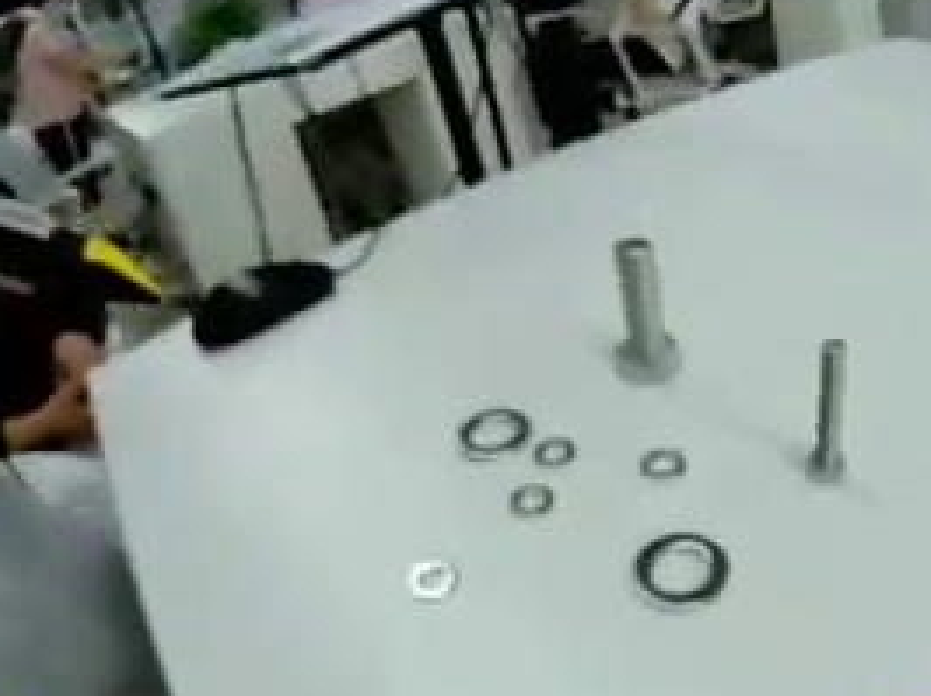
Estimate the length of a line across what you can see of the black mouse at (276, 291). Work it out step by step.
Actual span ≈ 10.6 cm
Edge pixels: (192, 334), (327, 266)
Span in the image = √((327 - 192)² + (334 - 266)²) = 151 px
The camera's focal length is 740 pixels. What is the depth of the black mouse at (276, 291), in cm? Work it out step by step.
Distance from the camera = focal length · actual span / span in the image = 740 · 10.6 / 151 = 51.9 cm
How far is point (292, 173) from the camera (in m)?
2.149
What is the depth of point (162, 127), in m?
2.009
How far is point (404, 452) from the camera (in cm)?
34.9
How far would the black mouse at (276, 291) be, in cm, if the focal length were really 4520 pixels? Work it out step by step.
Distance from the camera = focal length · actual span / span in the image = 4520 · 10.6 / 151 = 317.3 cm
